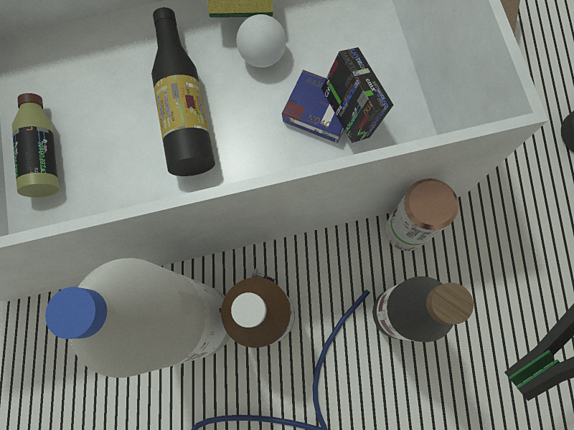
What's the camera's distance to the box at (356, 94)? approx. 54 centimetres
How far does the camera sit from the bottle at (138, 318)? approx. 31 centimetres
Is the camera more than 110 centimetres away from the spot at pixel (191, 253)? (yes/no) no
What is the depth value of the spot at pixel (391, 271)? approx. 57 centimetres
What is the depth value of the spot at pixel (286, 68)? approx. 65 centimetres
